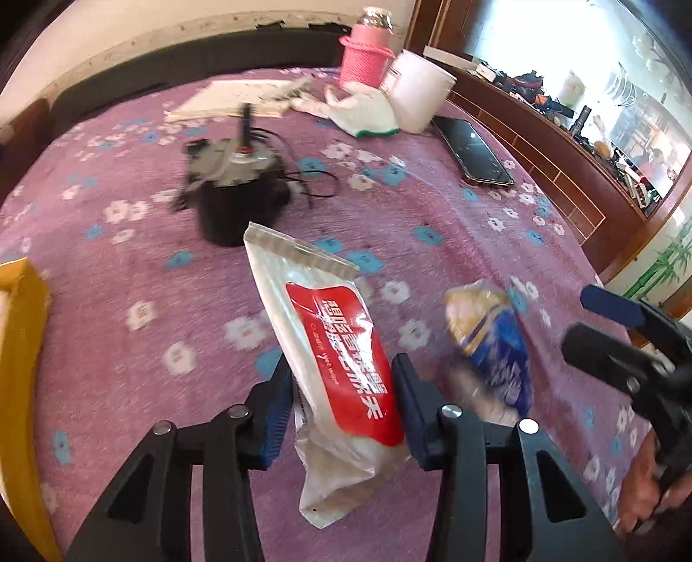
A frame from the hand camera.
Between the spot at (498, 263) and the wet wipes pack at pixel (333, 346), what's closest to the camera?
The wet wipes pack at pixel (333, 346).
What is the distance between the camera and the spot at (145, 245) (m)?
0.151 m.
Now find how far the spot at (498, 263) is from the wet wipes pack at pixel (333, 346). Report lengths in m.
0.168 m.
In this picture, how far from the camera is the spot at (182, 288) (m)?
0.141 m.
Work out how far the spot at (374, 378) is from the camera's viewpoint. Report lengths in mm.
100 mm.
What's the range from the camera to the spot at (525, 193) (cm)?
27.4 cm.
